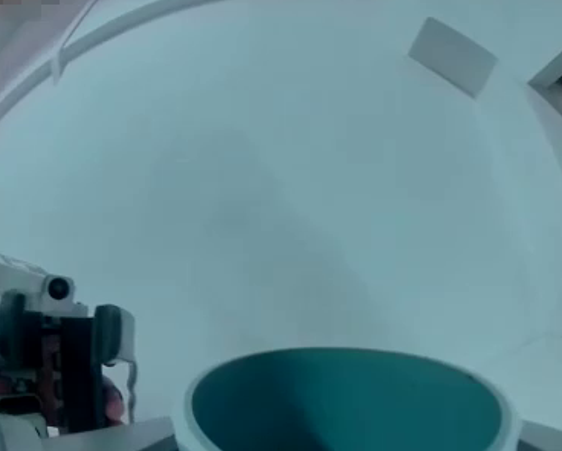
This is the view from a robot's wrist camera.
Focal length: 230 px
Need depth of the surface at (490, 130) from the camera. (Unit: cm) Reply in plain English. The surface at (490, 130) has a depth from the camera of 46.5 cm.
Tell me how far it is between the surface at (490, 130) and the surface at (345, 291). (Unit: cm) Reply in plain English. From the surface at (490, 130) to the surface at (345, 291) it is 59.5 cm.
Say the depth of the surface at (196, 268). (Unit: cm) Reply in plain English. The distance between the camera and the surface at (196, 268) comes out to 42.0 cm.
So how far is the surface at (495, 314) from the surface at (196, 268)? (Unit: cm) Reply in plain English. The distance from the surface at (495, 314) to the surface at (196, 268) is 61.9 cm.
